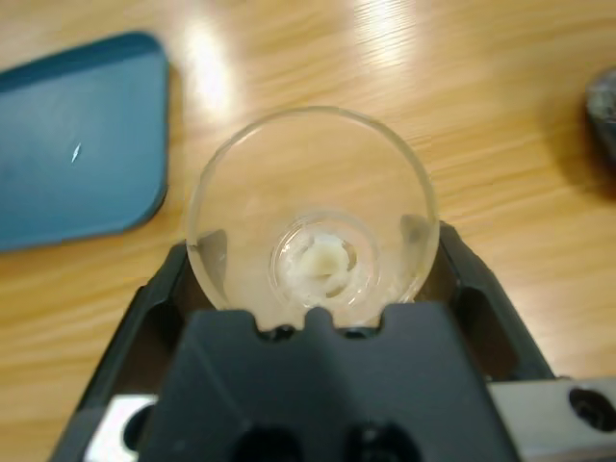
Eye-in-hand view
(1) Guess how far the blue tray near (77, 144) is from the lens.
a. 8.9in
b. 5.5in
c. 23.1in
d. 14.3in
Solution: a
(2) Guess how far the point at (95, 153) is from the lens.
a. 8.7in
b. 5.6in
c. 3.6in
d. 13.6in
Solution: a
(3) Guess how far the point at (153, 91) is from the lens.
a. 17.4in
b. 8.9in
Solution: b
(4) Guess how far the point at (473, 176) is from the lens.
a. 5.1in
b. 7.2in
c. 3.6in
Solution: b
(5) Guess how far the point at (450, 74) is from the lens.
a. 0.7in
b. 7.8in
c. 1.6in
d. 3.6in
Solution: b
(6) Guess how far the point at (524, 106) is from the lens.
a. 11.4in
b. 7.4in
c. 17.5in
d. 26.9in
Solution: b
